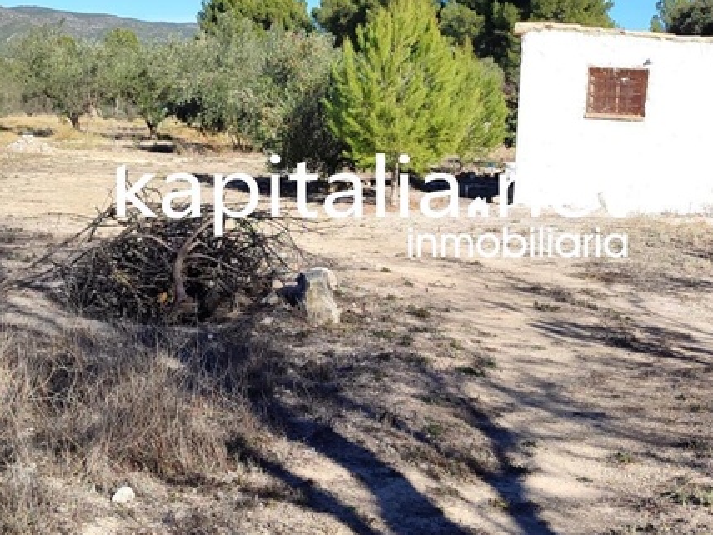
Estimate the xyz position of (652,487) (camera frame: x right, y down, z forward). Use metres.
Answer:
(1.48, 1.09, 5.05)

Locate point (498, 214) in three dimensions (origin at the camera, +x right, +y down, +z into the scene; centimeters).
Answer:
(240, -91, 1671)

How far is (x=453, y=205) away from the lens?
17535 millimetres

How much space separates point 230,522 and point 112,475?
0.69 meters

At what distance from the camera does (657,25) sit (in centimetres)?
3796

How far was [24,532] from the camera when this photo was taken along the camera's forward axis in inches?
162

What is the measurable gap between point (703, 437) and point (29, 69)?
3848 cm

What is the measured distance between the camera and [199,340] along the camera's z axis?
744 cm

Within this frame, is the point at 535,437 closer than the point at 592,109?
Yes

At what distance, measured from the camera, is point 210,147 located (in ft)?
106

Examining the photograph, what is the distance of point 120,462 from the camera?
4975 mm

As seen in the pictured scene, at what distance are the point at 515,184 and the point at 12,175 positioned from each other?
12372 mm

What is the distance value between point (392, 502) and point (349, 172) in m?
14.5

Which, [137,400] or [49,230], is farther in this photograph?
[49,230]

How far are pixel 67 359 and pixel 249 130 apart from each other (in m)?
23.2

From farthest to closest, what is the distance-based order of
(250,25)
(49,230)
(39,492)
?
1. (250,25)
2. (49,230)
3. (39,492)

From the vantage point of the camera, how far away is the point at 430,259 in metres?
12.3

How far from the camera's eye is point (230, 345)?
7351 millimetres

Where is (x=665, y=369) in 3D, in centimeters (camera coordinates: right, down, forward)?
(228, 74, 738)

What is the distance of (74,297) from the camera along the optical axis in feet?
27.8

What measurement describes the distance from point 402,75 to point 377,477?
43.6 ft

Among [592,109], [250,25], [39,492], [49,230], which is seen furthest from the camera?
[250,25]
